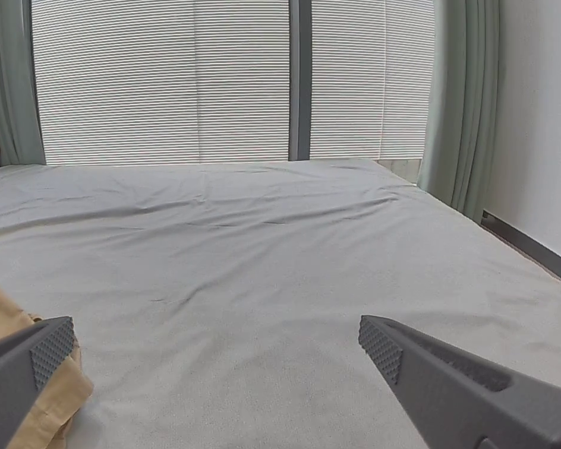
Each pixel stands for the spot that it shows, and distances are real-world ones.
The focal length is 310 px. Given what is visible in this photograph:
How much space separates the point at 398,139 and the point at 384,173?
0.373 metres

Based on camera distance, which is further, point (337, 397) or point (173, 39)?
point (173, 39)

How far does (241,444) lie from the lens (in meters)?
0.330

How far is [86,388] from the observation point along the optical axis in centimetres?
31.5

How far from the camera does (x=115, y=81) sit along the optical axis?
1.265 m

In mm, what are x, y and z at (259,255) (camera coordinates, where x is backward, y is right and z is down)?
(-707, -46, 71)

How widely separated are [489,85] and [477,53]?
17.0 centimetres

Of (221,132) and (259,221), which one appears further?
(221,132)

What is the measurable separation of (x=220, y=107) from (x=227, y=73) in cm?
17.4

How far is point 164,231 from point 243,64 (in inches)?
39.81

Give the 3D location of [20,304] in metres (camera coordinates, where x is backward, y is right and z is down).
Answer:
(-0.460, -0.480, 0.177)

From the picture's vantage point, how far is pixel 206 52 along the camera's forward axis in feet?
4.307

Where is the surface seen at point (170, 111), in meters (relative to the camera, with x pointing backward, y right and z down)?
(-1.393, -0.540, -0.557)

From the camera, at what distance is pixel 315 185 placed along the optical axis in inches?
45.53

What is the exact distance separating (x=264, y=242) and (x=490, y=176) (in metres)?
1.483

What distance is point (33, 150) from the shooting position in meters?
1.215

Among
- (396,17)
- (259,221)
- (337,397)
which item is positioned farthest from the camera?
(396,17)

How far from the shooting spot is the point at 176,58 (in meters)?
1.291

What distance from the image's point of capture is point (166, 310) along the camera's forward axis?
52.2cm

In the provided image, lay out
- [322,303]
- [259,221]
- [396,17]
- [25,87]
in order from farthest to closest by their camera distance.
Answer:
[396,17], [25,87], [259,221], [322,303]

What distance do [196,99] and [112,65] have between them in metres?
0.468

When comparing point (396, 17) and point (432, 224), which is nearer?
point (432, 224)

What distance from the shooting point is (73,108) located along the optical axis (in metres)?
1.265
